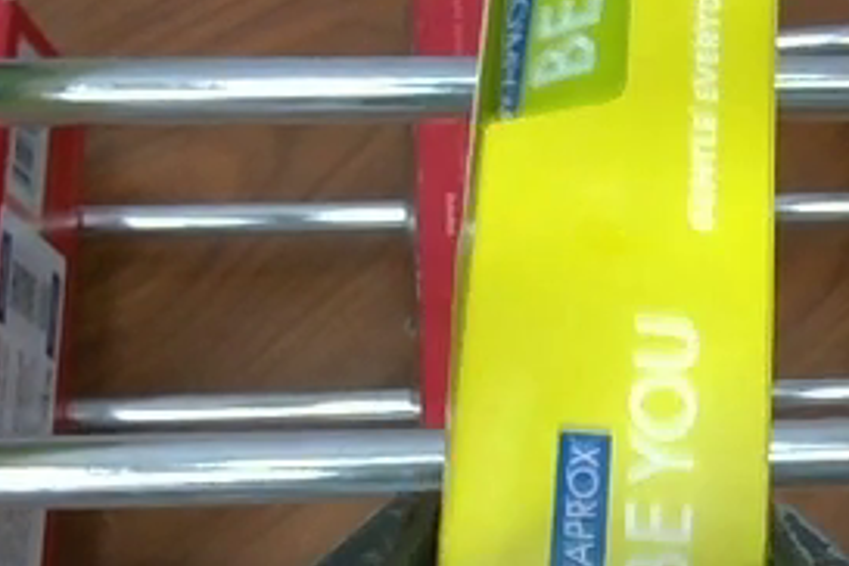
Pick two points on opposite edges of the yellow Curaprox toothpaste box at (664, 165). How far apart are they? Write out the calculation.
Real size ≈ 3.4 cm
Opposite edges: (474, 159), (775, 170)
Size in pixels = √((775 - 474)² + (170 - 159)²) = 301 px
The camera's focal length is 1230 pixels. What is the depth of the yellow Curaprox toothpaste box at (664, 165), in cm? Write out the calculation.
Depth = focal length · real size / size in pixels = 1230 · 3.4 / 301 = 13.9 cm
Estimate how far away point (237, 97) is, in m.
0.179
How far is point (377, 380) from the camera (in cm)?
36.4
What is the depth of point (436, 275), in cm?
29.5
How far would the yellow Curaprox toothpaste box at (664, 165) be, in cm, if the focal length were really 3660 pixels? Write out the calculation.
Depth = focal length · real size / size in pixels = 3660 · 3.4 / 301 = 41.3 cm
